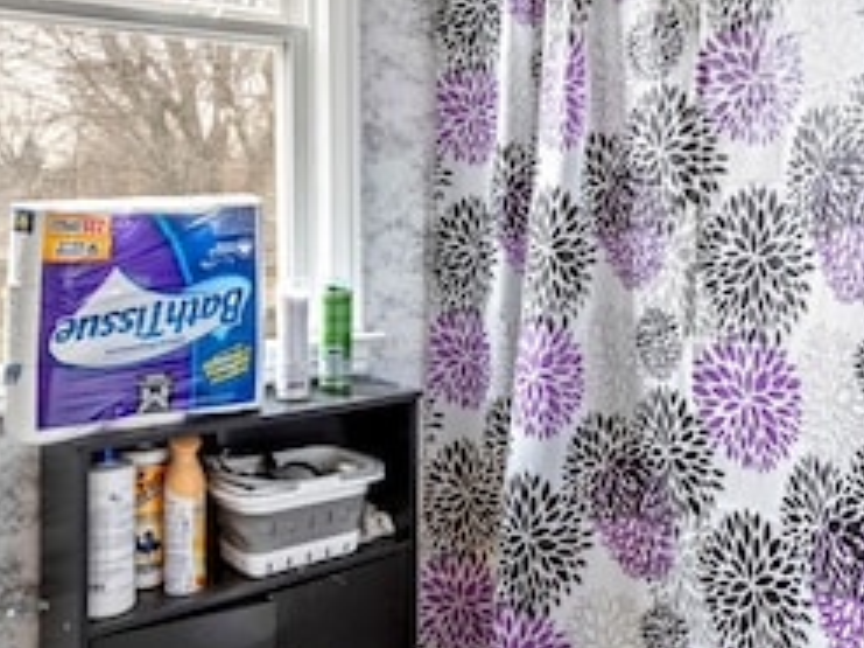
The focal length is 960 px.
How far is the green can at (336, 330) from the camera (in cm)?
184.6
